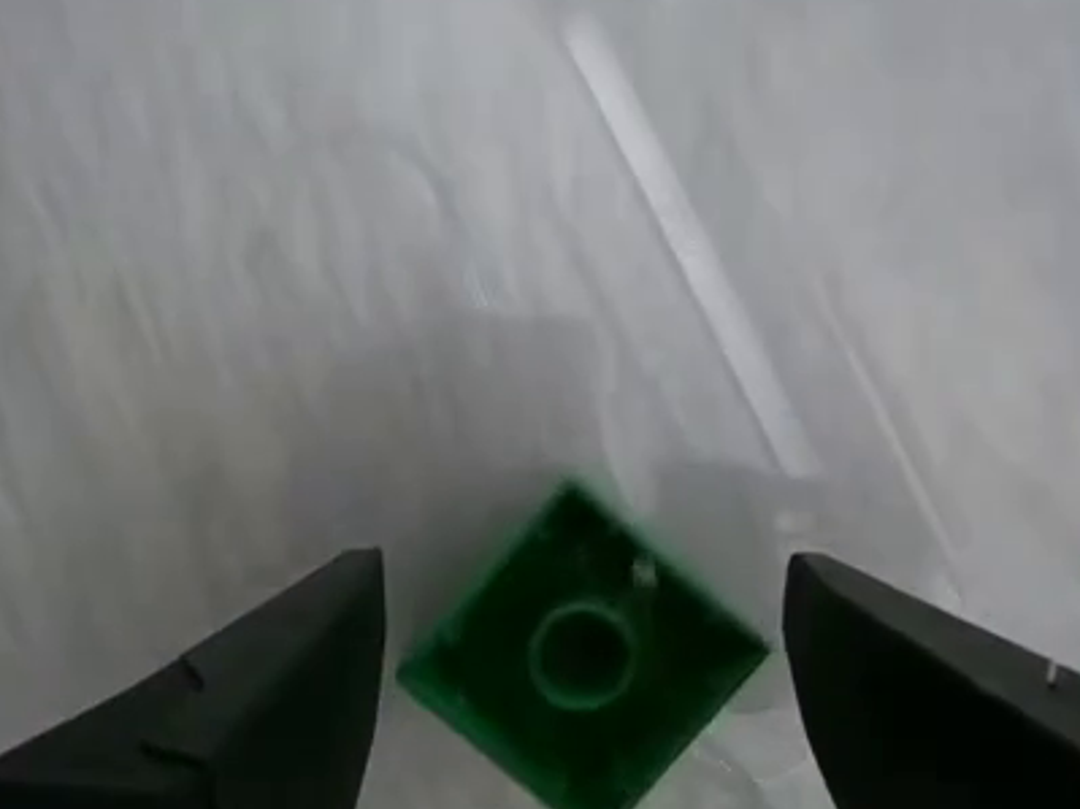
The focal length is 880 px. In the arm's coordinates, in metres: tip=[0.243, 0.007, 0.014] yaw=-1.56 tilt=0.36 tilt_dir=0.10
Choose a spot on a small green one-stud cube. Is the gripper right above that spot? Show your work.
Small green one-stud cube: at (580, 658)
Spot straight below the gripper: (587, 596)
Gap right in the picture ≈ -0.001 m
Gap up in the picture ≈ -0.007 m
Picture right, in the arm's axes = (cos(yaw), sin(yaw)) = (cos(-1.56), sin(-1.56)) = (0.011, -1.000)
Picture up, in the arm's axes = (-sin(yaw), cos(yaw)) = (1.000, 0.011)
Move = gap right * picture right + gap up * picture up = -0.001 * (0.011, -1.000) + (-0.007) * (1.000, 0.011) = (-0.007, 0.001) m
Target = tip + move = (0.243, 0.007) + (-0.007, 0.001) = (0.236, 0.008) m
Length of the move = sqrt((-0.007)^2 + 0.001^2) = 0.007 m
Lined up (within 0.02 m)? 0.007 < 0.02, so yes
